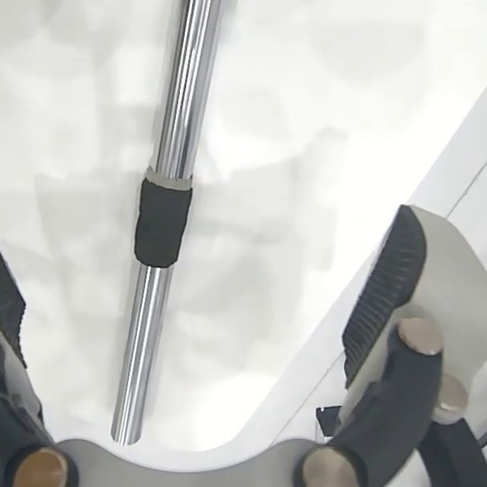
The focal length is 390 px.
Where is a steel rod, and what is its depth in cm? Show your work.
Pixel: (177, 124)
Opposite edges: (148, 166), (192, 175)
Size in pixels = sqrt((192 - 148)**2 + (175 - 166)**2) = 45 px
Physical size ~ 1.8 cm
Depth = focal length * physical size / size in pixels = 390 * 1.8 / 45 = 15.6 cm
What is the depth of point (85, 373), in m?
0.19
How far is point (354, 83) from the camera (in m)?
0.15
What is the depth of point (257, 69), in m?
0.15
